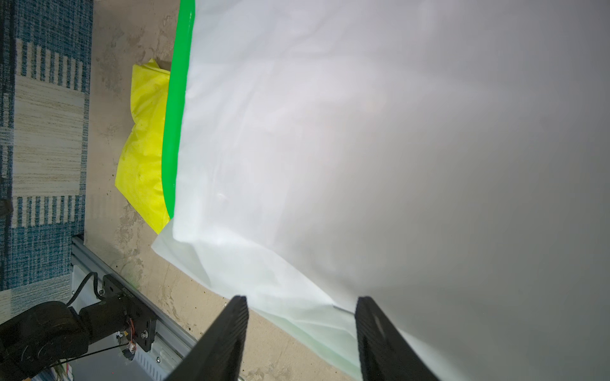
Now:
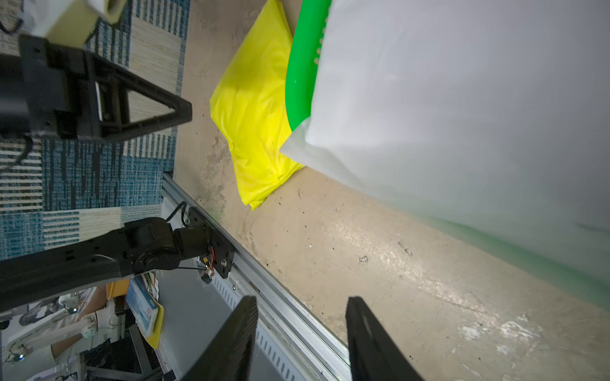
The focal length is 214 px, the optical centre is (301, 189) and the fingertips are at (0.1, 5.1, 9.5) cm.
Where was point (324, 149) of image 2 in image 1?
[187, 243]
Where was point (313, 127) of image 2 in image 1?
[177, 227]
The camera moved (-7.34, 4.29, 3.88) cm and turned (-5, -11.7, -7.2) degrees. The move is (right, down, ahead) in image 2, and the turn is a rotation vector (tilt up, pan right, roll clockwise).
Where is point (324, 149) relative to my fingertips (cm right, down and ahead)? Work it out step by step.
Match in image 1: (187, 243)
Lens distortion: small
Corrected for the turn = (187, 243) rotated by (5, 11.7, 7.2) degrees = (235, 209)
Disparity in x = 235 − 324 = -89 px
Pixels from centre = 235 − 301 = -66 px
Depth = (focal length × move right − pixels from centre × move ahead) / disparity = (214 × (-7.34) − (-66) × 3.88) / (-89) = (-1570.76 − (-256.08)) / (-89) = -1314.68 / (-89) = 14.8 cm
Right of the camera ≈ 1.6 cm
Down from the camera ≈ -2.5 cm
From the fingertips = (right, down, depth) − fingertips = (1.6, -2.5, 14.8) − (0.1, 5.1, 9.5) = (1.5, -7.6, 5.3) cm
Between the fingers? no
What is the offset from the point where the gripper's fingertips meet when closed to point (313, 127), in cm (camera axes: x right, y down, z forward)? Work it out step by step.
Match in image 1: (177, 227)
Lens distortion: small
Corrected for the turn = (177, 227) rotated by (5, 11.7, 7.2) degrees = (228, 194)
Disparity in x = 228 − 313 = -85 px
Pixels from centre = 228 − 301 = -73 px
Depth = (focal length × move right − pixels from centre × move ahead) / disparity = (214 × (-7.34) − (-73) × 3.88) / (-85) = (-1570.76 − (-283.24)) / (-85) = -1287.52 / (-85) = 15.1 cm
Right of the camera ≈ 0.8 cm
Down from the camera ≈ -4.1 cm
From the fingertips = (right, down, depth) − fingertips = (0.8, -4.1, 15.1) − (0.1, 5.1, 9.5) = (0.7, -9.2, 5.6) cm
Between the fingers? no
